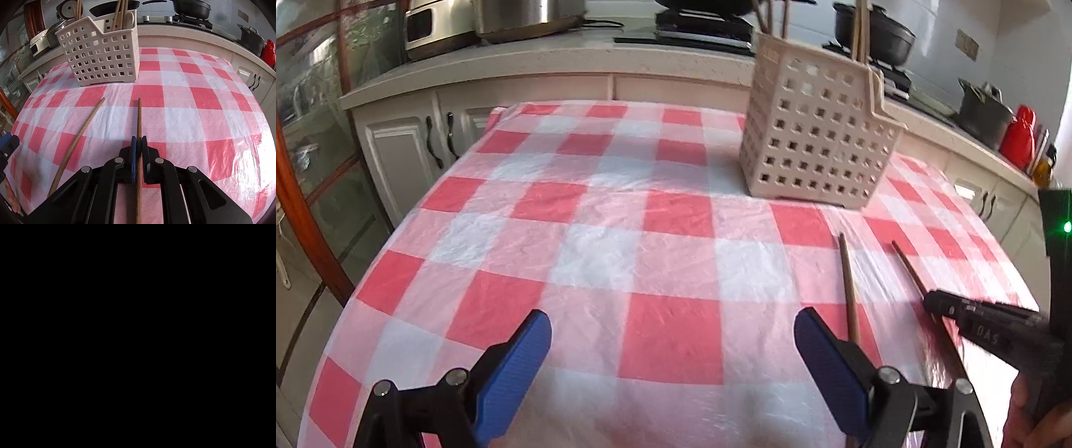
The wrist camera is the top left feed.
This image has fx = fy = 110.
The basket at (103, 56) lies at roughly 6.4 inches from the camera.
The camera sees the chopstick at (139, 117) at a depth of 5.9 inches.
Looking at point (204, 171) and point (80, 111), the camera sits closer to point (204, 171).
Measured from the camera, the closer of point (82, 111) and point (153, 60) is point (82, 111).
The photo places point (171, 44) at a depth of 12.9 inches.
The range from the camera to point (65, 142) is 5.4 inches.
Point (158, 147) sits 5.0 inches from the camera.
